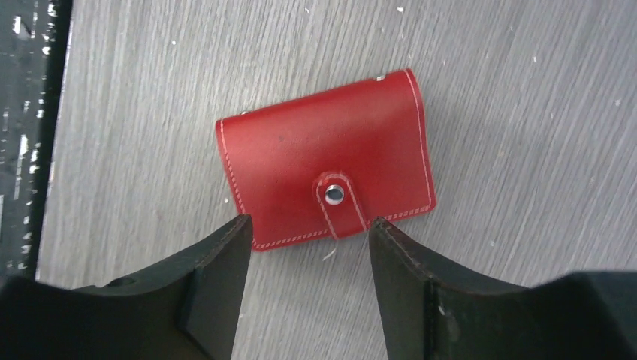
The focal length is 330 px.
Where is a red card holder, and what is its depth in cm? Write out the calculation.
Pixel: (326, 157)
Edge pixels: (232, 192), (425, 138)
Span in pixels = √((425 - 232)² + (192 - 138)²) = 200 px
True span ≈ 10.5 cm
Distance = focal length · true span / span in pixels = 330 · 10.5 / 200 = 17.3 cm
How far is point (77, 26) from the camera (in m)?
0.178
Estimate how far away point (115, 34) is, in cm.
17.8
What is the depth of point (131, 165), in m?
0.192
